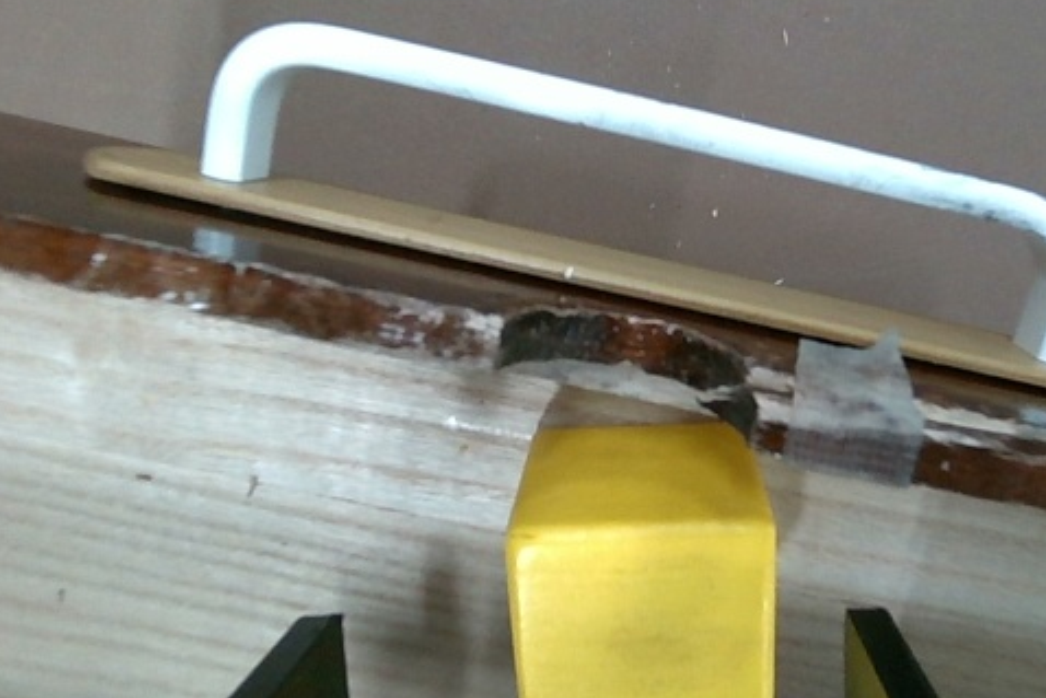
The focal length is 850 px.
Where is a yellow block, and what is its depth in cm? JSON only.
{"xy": [640, 534], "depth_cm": 14.3}
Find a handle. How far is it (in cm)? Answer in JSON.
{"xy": [250, 84], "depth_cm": 14.3}
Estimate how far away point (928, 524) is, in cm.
19.9
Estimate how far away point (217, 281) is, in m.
0.117
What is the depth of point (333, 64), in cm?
14.3
